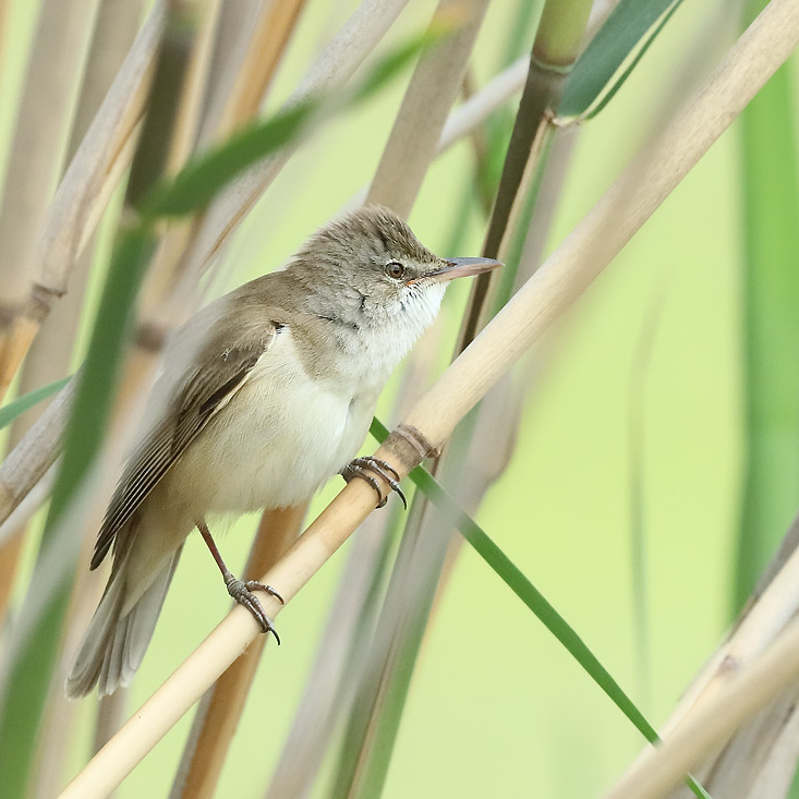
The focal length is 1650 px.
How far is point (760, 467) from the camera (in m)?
0.40
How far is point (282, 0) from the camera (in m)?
0.34
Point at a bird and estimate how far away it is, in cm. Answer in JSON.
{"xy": [259, 418], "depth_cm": 44.1}
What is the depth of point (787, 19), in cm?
32.7
